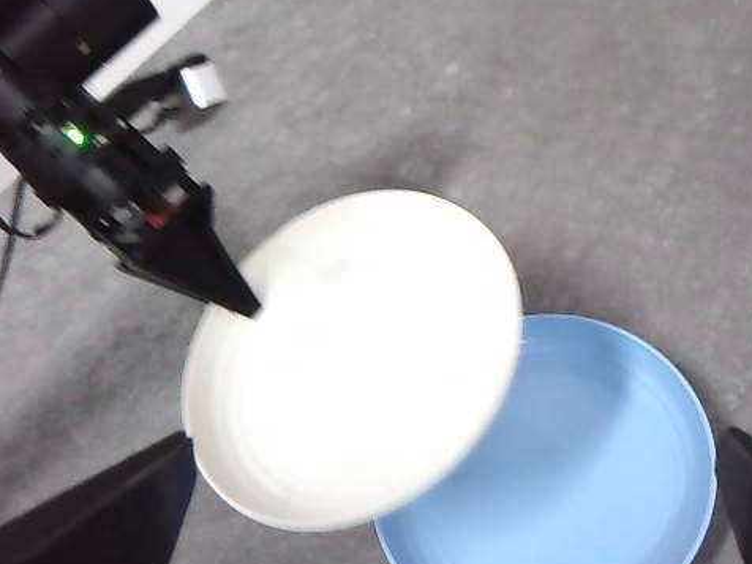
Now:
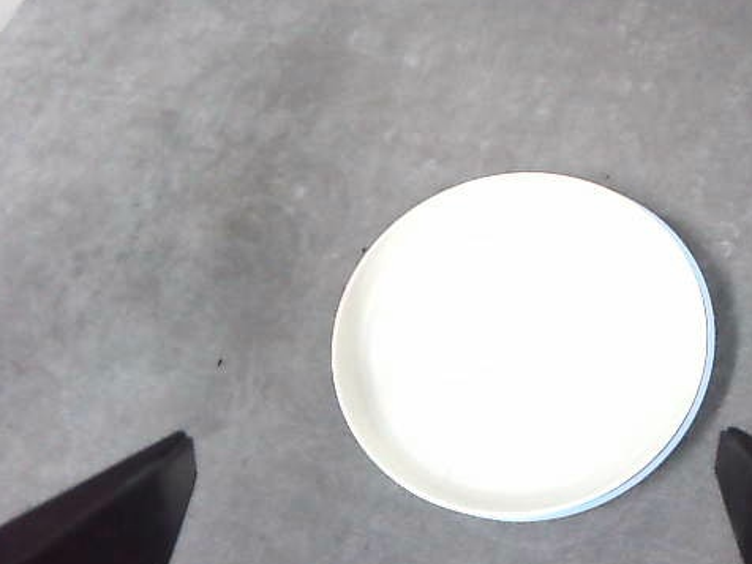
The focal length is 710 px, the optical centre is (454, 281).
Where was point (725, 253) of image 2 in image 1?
[731, 406]
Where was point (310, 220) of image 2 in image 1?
hidden
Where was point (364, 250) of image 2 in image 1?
hidden
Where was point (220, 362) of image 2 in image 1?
hidden
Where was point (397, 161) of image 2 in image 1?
hidden
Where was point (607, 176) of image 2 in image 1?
[625, 319]
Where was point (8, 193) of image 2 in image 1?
[64, 264]
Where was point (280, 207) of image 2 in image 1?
hidden
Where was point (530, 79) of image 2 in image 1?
[561, 223]
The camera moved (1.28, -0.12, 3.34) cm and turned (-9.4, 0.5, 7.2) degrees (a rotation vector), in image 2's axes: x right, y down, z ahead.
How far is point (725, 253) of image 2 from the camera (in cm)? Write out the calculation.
Match in image 1: (731, 406)
Lens distortion: small
With the camera's turn undone = (731, 406) rotated by (9.4, -0.5, -7.2) degrees = (727, 254)
Parallax in x = 727 − 725 = 2 px, too small to triangulate
Depth by eye ≈ 40.3 cm
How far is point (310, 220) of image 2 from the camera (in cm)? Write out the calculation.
Match in image 1: hidden, so can't triangulate
Depth by eye ≈ 50.7 cm
